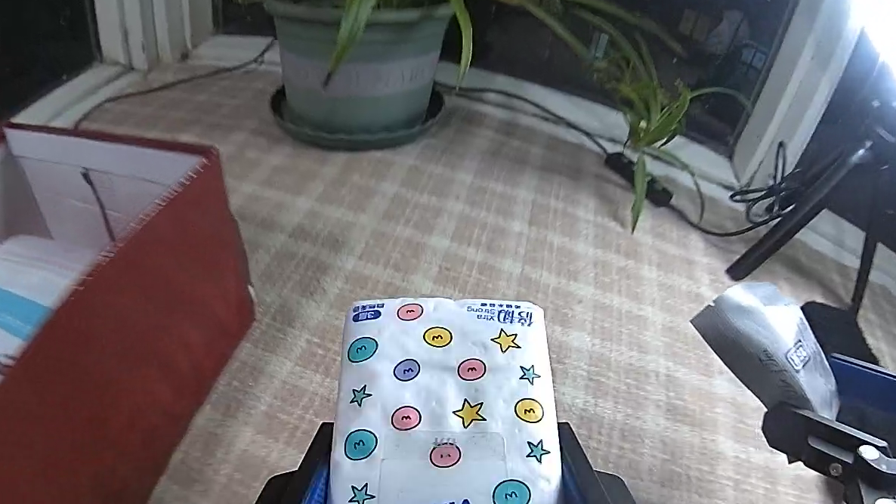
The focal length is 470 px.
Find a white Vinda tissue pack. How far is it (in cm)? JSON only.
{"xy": [447, 437], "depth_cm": 9.8}
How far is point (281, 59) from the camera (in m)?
0.309
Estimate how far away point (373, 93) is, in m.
0.311
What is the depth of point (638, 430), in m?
0.217
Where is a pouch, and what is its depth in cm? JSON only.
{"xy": [768, 350], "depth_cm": 13.8}
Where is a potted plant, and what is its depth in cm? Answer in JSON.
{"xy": [360, 67], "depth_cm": 29.0}
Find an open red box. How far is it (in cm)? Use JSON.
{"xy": [77, 369], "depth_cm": 10.7}
